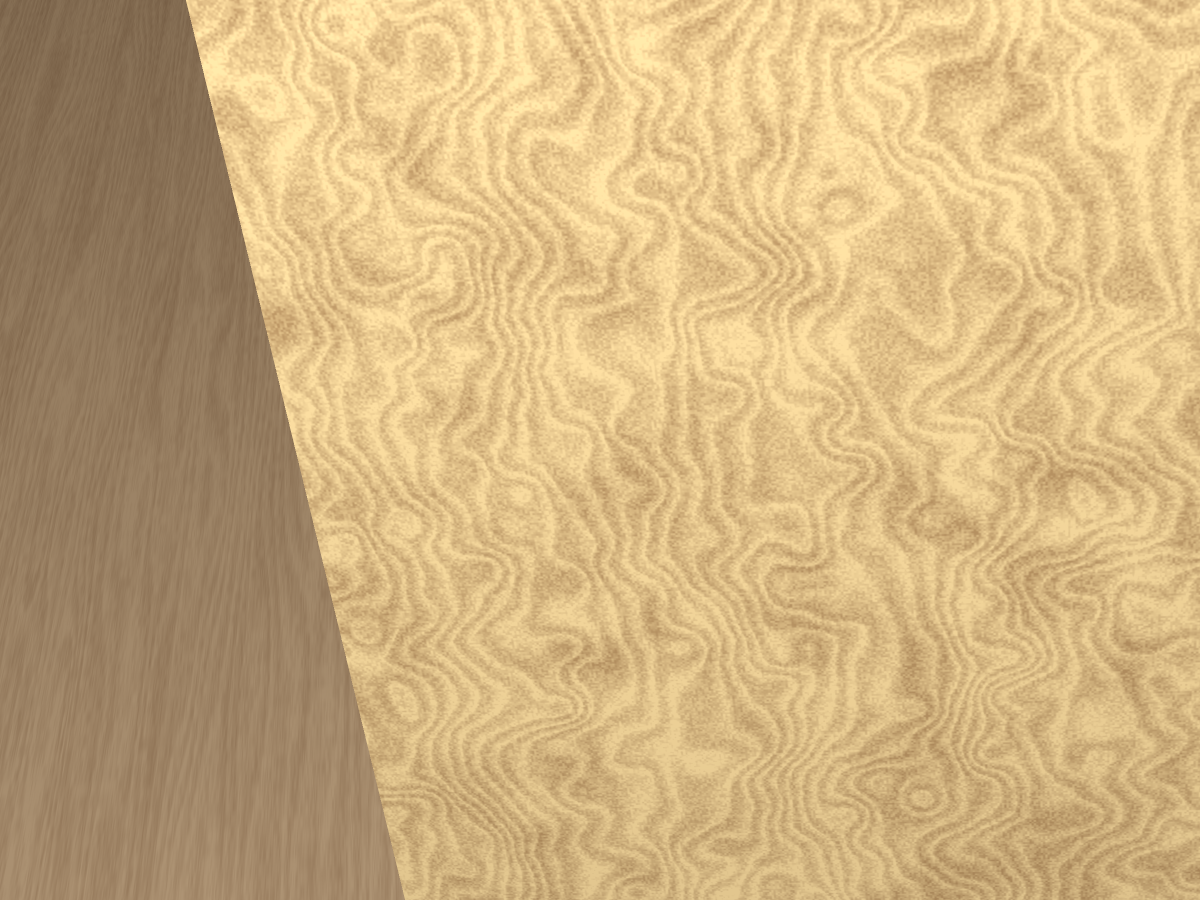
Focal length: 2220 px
Question: From the camera's point of view, which is nearer: the spot at x=1190, y=874 or the spot at x=1055, y=364?
Answer: spot at x=1055, y=364

Question: The spot at x=624, y=534 and the spot at x=66, y=420: which one is nearer to the camera?
Answer: spot at x=624, y=534

Question: Distance of the spot at x=1035, y=835 from the lens? Report lengths in inches.
Answer: 14.3

Question: I want to know how far the spot at x=818, y=163 is from the camera. Report lengths in inches.
Answer: 11.6

Question: how far away is the spot at x=519, y=51 from the camera in this shot
Report lengths in inches.
Answer: 11.4

